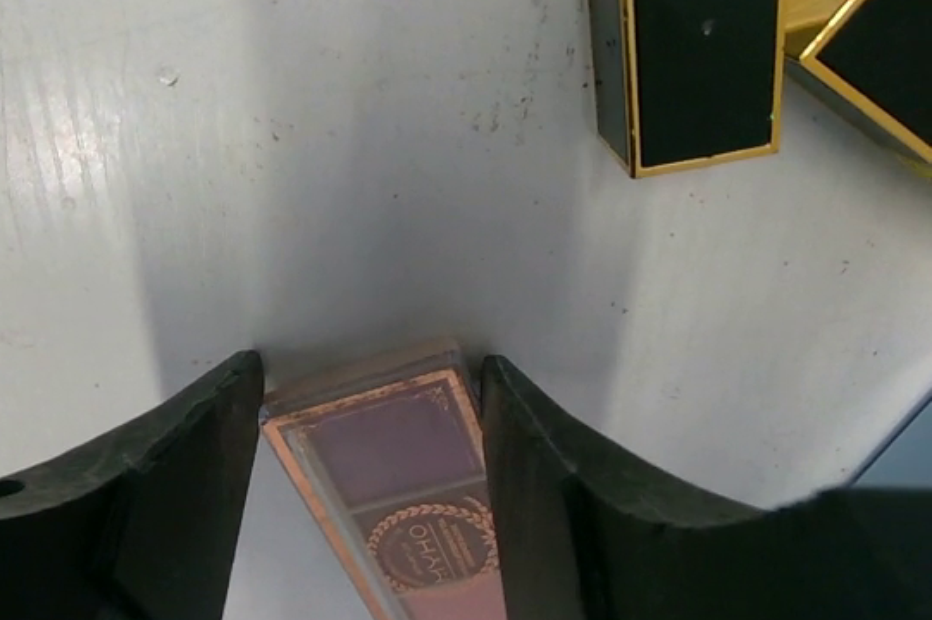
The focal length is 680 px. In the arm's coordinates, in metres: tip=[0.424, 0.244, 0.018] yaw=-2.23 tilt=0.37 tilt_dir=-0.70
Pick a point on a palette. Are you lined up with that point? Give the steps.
Palette: pixel (374, 441)
Going straight down, the gripper lands at: (369, 369)
Error right in the image ≈ 0.001 m
Error up in the image ≈ -0.017 m
Image right, in the arm's axes = (cos(yaw), sin(yaw)) = (cos(-2.23), sin(-2.23)) = (-0.612, -0.790)
Image up, in the arm's axes = (-sin(yaw), cos(yaw)) = (0.790, -0.612)
Move = error right × image right + error up × image up = 0.001 × (-0.612, -0.790) + (-0.017) × (0.790, -0.612) = (-0.014, 0.010) m
Goal = tip + move = (0.424, 0.244) + (-0.014, 0.010) = (0.410, 0.254) m
Length of the move = √((-0.014)² + 0.010²) = 0.017 m
Lined up (within 0.02 m)? 0.017 < 0.02, so yes
